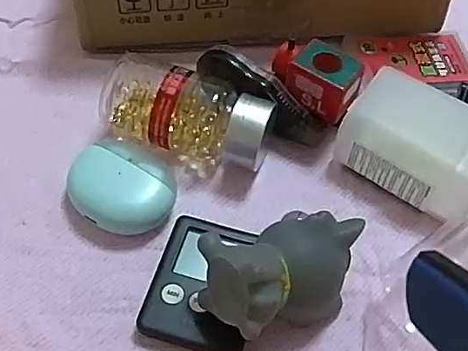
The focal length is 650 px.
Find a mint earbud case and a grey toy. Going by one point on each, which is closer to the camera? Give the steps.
Mint earbud case: at (120, 188), depth ≈ 33.2 cm
Grey toy: at (284, 271), depth ≈ 27.0 cm
Comparison: 27.0 < 33.2
Closer to the camera: grey toy
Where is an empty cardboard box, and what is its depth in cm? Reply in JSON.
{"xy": [257, 1], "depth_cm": 40.4}
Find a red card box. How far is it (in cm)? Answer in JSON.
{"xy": [418, 57], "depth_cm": 41.8}
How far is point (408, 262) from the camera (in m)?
0.324
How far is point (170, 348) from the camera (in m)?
0.294
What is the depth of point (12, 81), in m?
0.410
